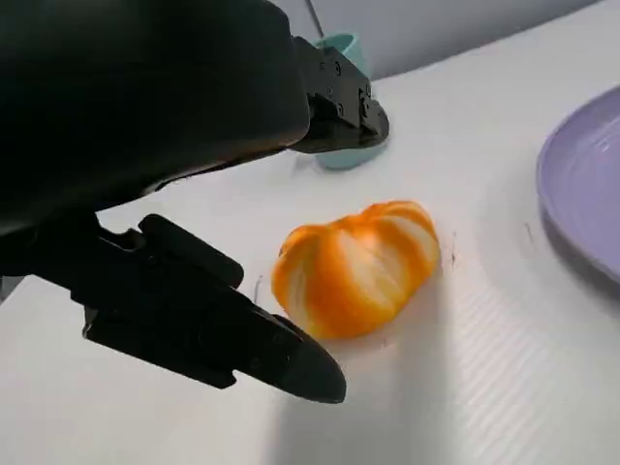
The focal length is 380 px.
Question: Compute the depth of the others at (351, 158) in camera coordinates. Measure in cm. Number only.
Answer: 34.3

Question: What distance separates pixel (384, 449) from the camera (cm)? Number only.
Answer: 17.1

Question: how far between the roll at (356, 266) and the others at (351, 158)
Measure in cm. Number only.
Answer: 17.0

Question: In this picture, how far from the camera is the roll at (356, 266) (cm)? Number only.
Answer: 19.6

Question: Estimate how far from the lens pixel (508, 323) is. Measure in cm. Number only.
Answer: 18.8

